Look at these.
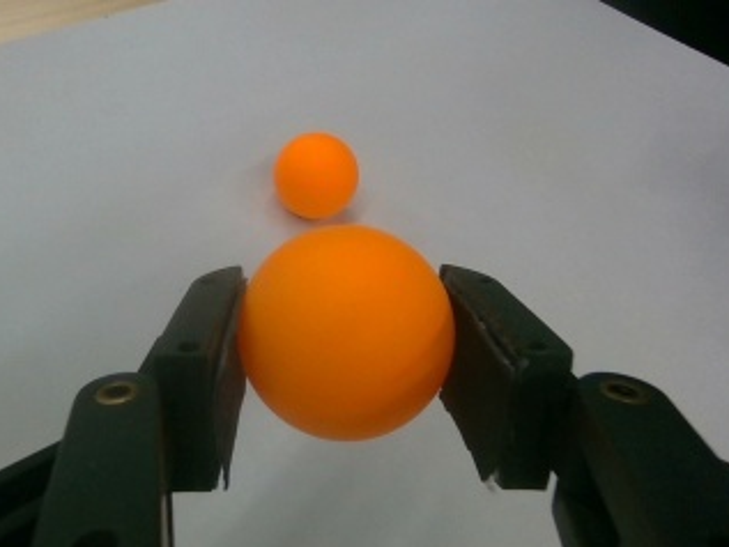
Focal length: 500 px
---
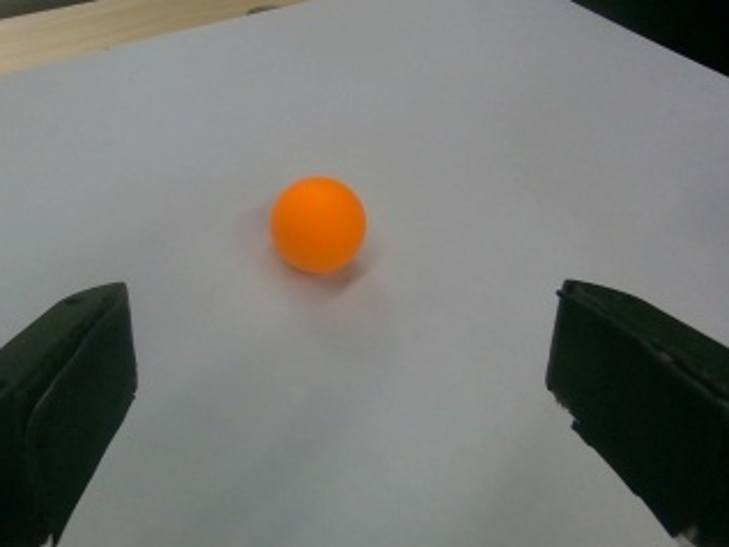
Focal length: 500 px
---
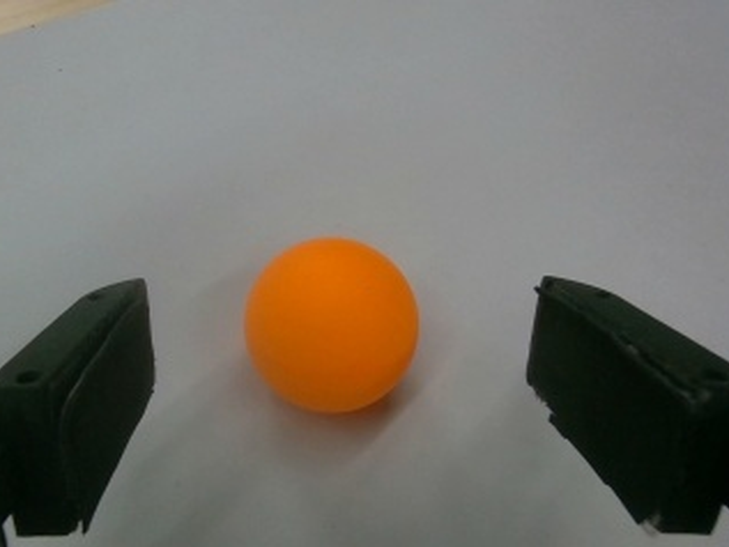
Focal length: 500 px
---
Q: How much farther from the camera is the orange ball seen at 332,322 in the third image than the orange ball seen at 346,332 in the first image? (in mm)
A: 32
